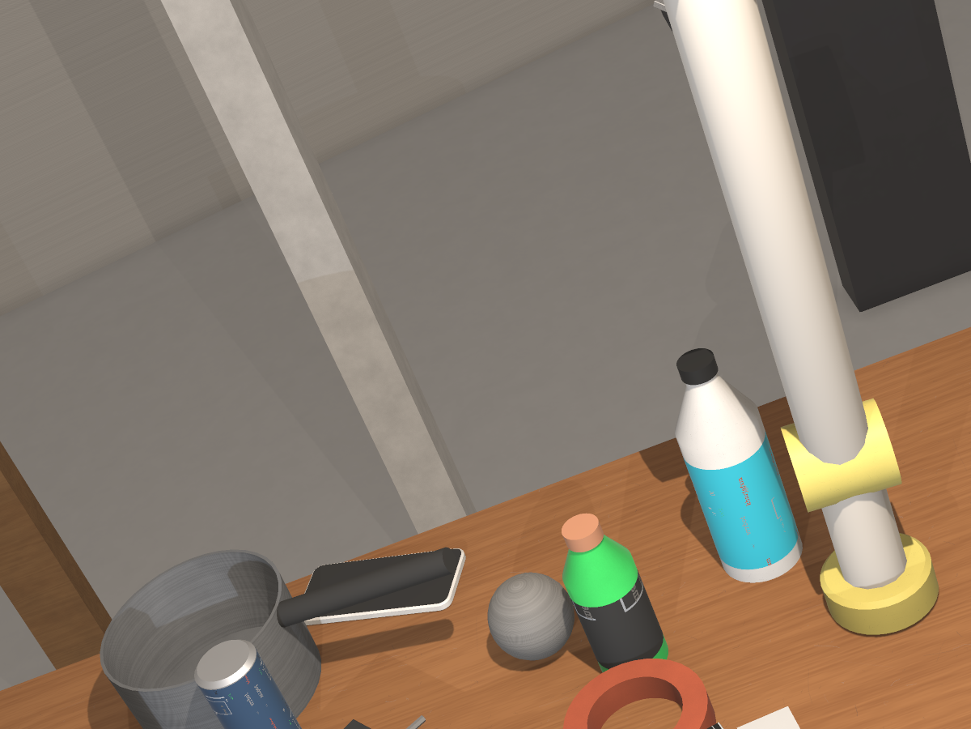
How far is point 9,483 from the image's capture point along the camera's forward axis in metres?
2.658

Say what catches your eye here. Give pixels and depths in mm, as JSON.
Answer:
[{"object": "ball", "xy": [531, 616], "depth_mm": 1414}]

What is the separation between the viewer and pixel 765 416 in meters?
1.618

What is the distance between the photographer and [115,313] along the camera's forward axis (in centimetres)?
442.9

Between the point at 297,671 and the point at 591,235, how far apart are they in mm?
2510

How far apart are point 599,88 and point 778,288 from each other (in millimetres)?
3443

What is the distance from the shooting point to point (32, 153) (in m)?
4.493

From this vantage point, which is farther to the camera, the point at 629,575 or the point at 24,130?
the point at 24,130

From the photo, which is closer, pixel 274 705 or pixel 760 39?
pixel 760 39

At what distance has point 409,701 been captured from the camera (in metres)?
1.471

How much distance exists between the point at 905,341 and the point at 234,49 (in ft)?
4.695

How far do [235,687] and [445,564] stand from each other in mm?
191

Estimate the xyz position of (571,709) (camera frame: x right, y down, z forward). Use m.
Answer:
(0.067, 0.268, 1.363)

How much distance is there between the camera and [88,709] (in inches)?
63.49

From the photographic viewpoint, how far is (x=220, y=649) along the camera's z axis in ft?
4.572

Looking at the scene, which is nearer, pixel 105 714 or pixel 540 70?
pixel 105 714

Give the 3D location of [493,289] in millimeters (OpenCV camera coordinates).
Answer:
(17, -165, 3873)

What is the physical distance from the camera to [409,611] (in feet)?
5.120
